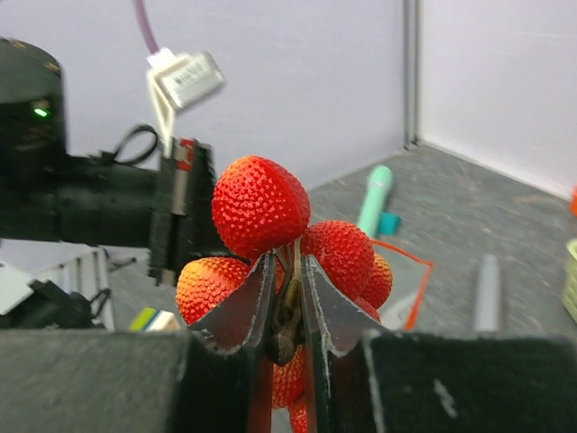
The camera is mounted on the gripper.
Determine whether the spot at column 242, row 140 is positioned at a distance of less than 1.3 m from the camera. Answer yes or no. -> Yes.
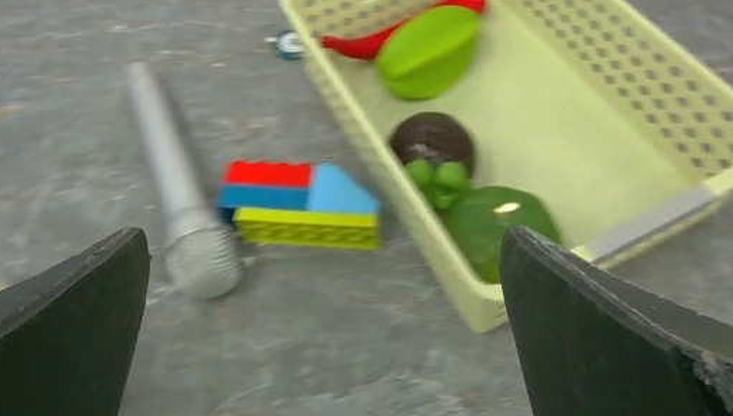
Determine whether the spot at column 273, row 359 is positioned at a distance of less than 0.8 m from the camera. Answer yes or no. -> Yes.
